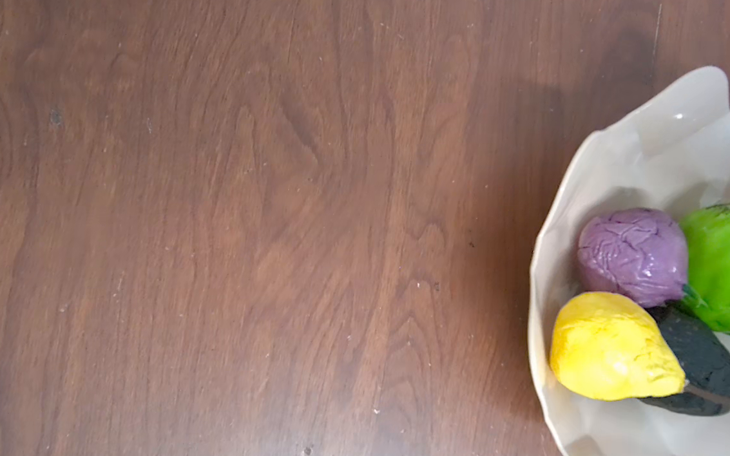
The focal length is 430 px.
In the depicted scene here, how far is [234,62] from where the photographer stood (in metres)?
0.249

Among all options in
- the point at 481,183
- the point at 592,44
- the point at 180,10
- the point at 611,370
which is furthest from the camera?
the point at 592,44

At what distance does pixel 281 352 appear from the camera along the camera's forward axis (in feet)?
0.793

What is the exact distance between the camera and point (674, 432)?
273 mm

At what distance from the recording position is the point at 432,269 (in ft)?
0.879

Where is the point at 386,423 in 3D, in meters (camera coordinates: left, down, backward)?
(-0.013, 0.109, -0.253)

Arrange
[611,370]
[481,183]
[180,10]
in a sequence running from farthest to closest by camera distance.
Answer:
[481,183] → [180,10] → [611,370]

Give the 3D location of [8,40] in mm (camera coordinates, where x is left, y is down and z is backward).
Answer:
(178, -87, -221)

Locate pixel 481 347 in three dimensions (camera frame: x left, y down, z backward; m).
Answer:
(-0.074, 0.071, -0.271)

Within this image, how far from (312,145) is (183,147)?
7.0 centimetres

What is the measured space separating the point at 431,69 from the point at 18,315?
0.261 metres

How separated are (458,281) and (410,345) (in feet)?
0.159

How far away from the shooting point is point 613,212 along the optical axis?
0.858ft

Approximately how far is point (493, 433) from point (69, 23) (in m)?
0.323

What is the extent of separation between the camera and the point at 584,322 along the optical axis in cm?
22.1

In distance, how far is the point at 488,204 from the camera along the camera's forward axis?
28.1 cm

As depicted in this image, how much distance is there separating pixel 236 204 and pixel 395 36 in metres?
0.139

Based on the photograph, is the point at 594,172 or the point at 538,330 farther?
the point at 594,172

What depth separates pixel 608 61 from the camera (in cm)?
31.5

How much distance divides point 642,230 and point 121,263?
0.930 feet

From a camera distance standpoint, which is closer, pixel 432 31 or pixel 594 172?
pixel 594 172

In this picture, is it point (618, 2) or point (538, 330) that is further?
point (618, 2)

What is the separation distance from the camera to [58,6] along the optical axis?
22.9cm
